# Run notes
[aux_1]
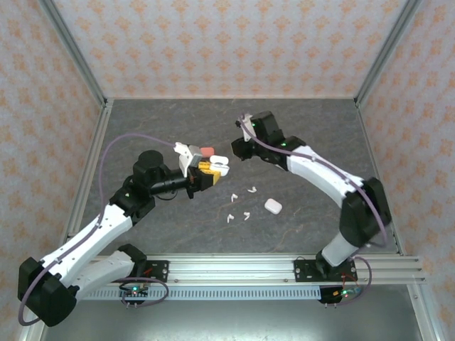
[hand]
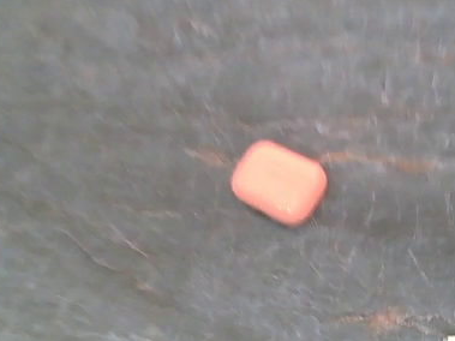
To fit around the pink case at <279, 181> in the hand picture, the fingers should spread 0.061 m.
